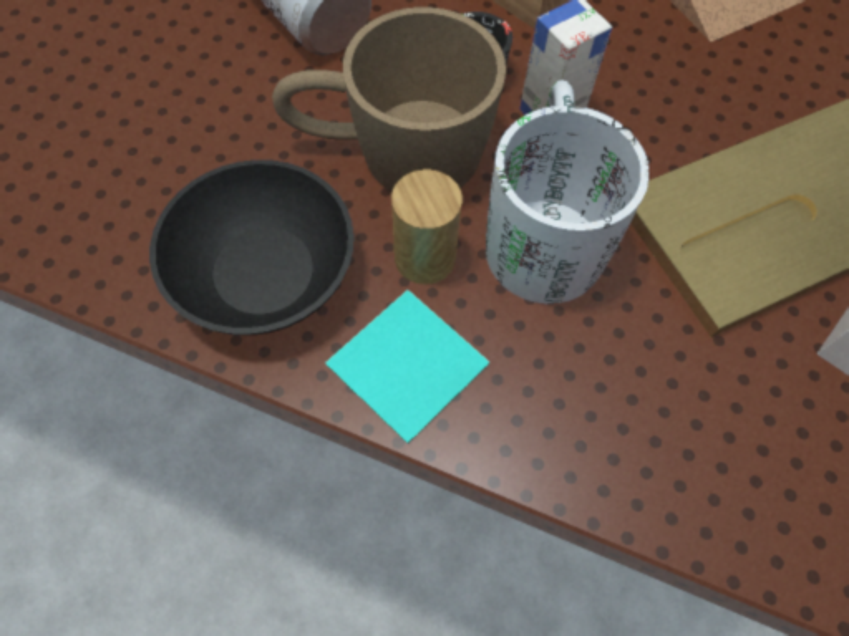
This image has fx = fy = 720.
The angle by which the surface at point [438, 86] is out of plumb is 8 degrees.
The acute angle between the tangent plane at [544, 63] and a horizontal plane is 90 degrees.
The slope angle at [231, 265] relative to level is 0 degrees.
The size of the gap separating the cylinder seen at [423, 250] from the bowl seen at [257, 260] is 2.0 cm.
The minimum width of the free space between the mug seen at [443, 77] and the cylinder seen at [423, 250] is 1.5 cm.
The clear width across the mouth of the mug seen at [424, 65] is 7.5 cm.
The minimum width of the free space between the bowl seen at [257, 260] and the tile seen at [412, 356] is 2.4 cm.
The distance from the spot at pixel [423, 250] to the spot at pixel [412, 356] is 5.5 cm.
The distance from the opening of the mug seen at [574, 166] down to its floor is 7.2 cm.
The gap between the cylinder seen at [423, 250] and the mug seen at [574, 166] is 1.5 cm.
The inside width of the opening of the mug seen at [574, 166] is 6.4 cm.
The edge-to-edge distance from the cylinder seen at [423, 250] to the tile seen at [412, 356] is 0.7 cm.
